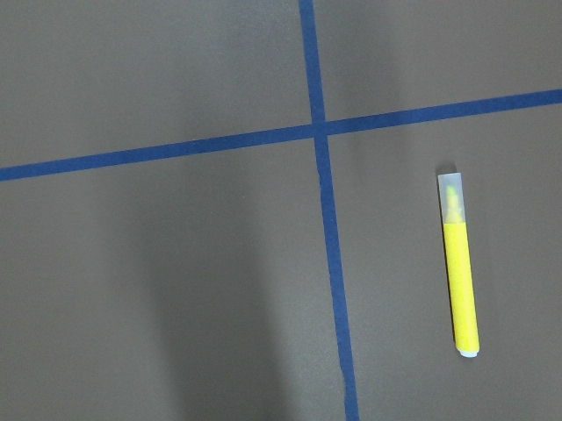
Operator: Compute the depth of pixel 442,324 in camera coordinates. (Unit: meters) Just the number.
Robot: 0.304
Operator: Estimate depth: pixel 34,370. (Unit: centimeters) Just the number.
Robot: 32.6
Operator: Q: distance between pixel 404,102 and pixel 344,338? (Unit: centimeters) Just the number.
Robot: 18.1
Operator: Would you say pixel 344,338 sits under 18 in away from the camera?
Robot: yes
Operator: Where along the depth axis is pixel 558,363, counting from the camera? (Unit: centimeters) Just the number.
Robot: 30.2
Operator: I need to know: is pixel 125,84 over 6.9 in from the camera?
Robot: yes
